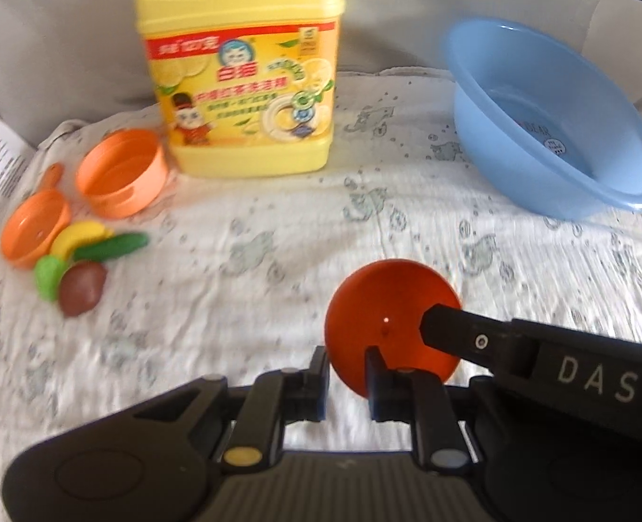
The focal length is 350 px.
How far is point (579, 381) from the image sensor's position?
0.058 meters

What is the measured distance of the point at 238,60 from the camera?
21.3 centimetres

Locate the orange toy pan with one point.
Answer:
[35, 234]

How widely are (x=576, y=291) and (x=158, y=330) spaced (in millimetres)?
354

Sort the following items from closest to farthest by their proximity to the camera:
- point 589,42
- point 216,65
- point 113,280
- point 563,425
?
point 563,425, point 216,65, point 113,280, point 589,42

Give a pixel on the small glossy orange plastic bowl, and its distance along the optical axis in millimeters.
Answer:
(392, 324), 151 millimeters

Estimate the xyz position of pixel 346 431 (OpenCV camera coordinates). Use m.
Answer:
(0.015, 0.109, 0.206)

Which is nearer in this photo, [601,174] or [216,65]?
[216,65]

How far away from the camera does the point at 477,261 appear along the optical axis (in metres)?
0.274

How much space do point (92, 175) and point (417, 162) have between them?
0.325m

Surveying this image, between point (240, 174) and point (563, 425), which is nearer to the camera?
point (563, 425)

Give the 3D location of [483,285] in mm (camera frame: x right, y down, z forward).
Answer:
(131, 20, 263)

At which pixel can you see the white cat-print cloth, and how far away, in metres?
[247, 260], 0.269 metres

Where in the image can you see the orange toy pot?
(122, 180)

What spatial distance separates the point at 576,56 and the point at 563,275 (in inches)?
11.56

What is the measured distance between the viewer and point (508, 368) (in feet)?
0.263

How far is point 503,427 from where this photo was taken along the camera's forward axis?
0.065m

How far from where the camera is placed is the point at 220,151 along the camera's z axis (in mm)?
283

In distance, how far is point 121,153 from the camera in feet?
1.030

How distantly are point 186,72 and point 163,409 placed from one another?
0.232 metres

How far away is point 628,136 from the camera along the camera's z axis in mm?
274
